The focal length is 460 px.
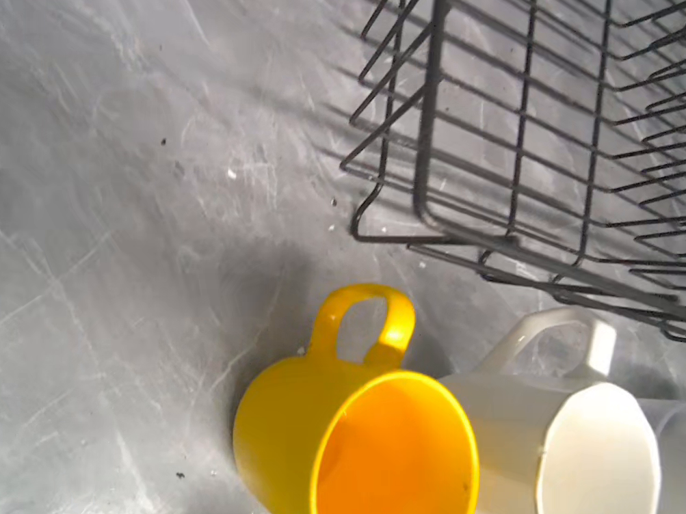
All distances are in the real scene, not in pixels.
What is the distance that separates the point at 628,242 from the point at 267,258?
0.343 m

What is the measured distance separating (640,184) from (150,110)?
40.3 cm

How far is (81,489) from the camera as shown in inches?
7.75

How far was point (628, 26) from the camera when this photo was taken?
18.73 inches

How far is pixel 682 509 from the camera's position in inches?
14.12

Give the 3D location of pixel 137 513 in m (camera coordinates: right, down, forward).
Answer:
(-0.104, 0.122, 0.210)

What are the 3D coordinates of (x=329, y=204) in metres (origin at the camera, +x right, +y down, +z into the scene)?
(-0.012, -0.030, 0.290)

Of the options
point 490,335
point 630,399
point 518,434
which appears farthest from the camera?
point 490,335

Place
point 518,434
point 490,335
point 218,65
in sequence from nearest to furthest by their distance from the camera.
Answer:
point 518,434 → point 218,65 → point 490,335

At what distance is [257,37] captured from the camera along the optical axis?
10.78 inches

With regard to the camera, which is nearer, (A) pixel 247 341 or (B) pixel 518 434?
(B) pixel 518 434

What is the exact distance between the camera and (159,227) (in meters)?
0.231

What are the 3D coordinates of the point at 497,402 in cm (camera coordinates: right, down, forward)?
(7.3, 6.8, 23.7)

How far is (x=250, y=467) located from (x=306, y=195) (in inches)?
5.85

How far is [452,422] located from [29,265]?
0.669 feet

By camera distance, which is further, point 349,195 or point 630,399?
point 349,195

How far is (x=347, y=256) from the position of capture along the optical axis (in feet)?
0.964

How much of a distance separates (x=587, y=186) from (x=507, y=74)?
0.351 ft

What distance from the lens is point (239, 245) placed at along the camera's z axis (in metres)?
0.255

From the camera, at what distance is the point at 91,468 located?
201mm

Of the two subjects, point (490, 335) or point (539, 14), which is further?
point (539, 14)

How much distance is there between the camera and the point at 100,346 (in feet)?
0.686

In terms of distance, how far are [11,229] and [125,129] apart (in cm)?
7.3
